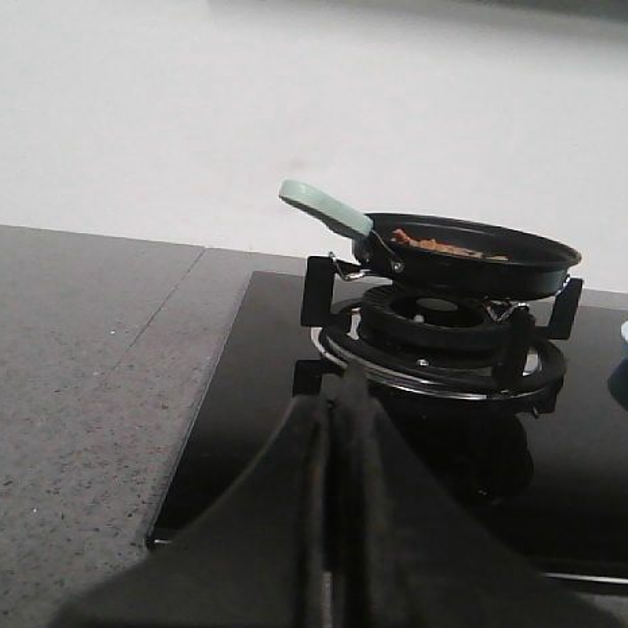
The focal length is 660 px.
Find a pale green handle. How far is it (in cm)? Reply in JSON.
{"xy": [326, 209], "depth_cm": 36.7}
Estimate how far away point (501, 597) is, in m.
0.061
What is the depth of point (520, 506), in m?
0.303
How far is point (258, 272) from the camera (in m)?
0.641
